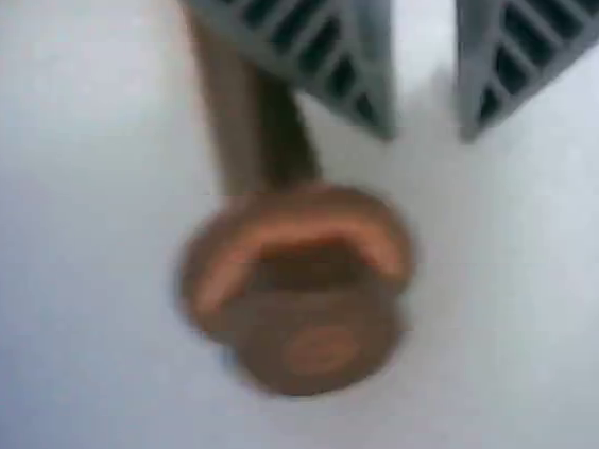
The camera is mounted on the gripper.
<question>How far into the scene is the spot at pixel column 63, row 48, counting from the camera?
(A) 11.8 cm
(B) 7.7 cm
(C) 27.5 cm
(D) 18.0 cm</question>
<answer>(A)</answer>
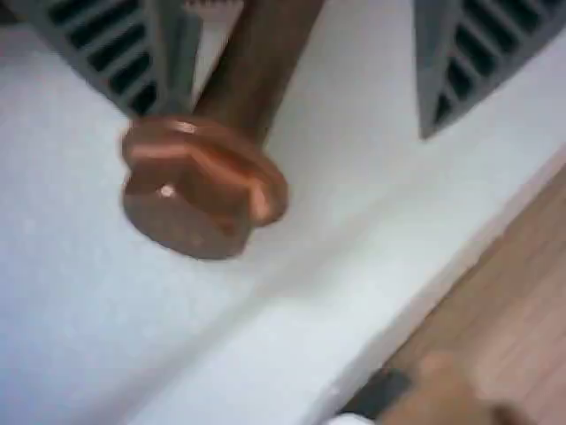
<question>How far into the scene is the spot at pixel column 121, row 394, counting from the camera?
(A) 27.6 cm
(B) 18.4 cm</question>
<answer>(B)</answer>
